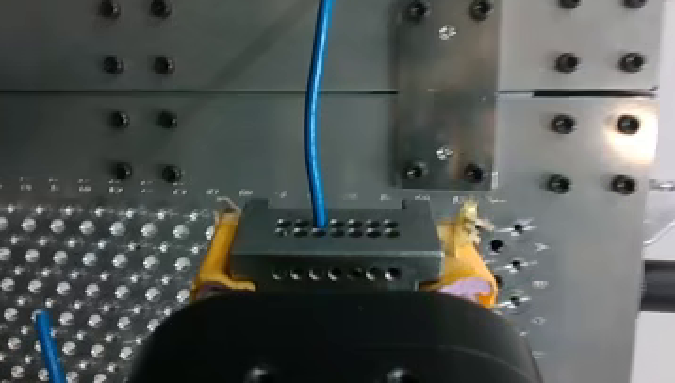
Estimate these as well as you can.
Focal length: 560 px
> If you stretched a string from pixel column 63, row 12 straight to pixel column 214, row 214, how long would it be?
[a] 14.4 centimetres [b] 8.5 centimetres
[a] 14.4 centimetres
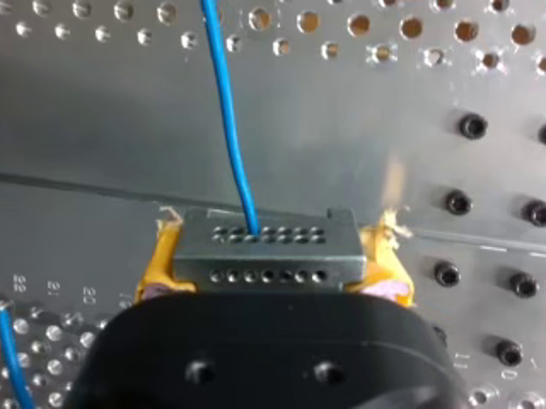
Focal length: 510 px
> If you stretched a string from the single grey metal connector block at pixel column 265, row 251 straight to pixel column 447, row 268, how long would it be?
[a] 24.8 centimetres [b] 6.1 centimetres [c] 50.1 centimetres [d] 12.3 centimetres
[d] 12.3 centimetres
